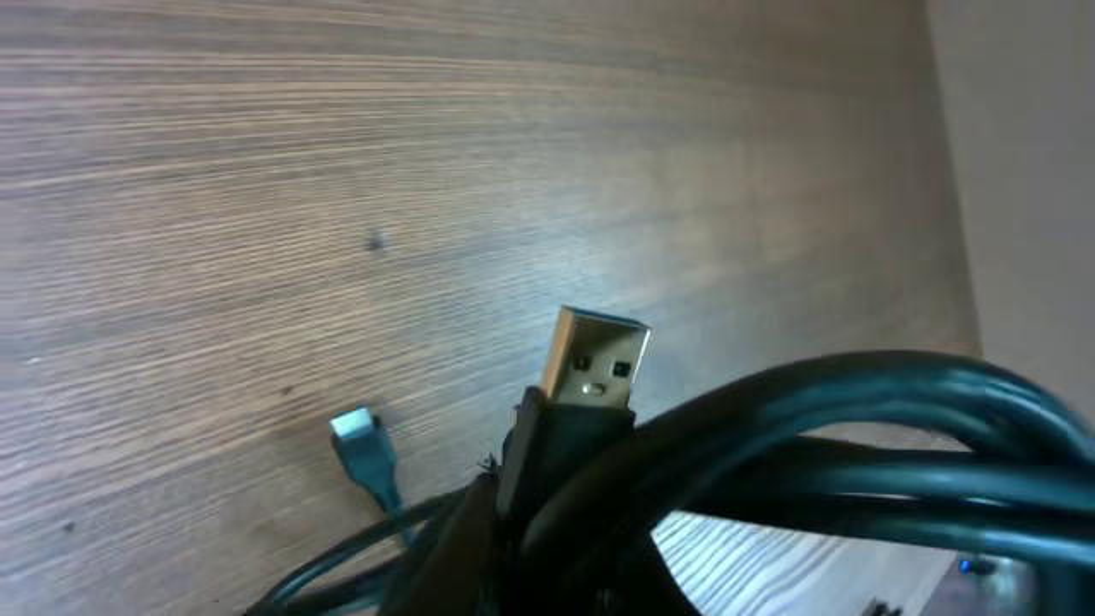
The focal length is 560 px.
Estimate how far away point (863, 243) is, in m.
0.545
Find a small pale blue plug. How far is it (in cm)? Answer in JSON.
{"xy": [353, 428], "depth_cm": 23.9}
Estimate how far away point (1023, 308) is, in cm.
69.5
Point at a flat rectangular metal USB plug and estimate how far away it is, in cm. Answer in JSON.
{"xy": [596, 363], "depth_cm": 7.6}
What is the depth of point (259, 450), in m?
0.218
